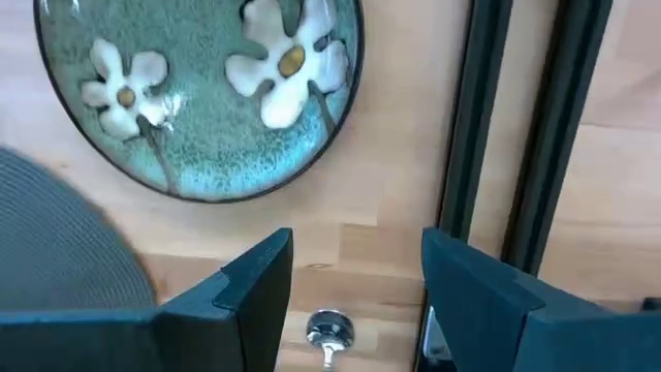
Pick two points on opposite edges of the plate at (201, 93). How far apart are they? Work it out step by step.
Actual size ≈ 20.5 cm
Edges: (61, 101), (352, 101)
Apparent size = 352 − 61 = 291 px
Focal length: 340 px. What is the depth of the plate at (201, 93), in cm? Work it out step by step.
Distance = focal length × actual size ÷ apparent size = 340 × 20.5 ÷ 291 = 24.0 cm
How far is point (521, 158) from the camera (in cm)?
23.7
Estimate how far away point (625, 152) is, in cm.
22.1
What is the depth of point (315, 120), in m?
0.225
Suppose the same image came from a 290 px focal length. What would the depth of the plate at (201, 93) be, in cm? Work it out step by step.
Distance = focal length × actual size ÷ apparent size = 290 × 20.5 ÷ 291 = 20.4 cm
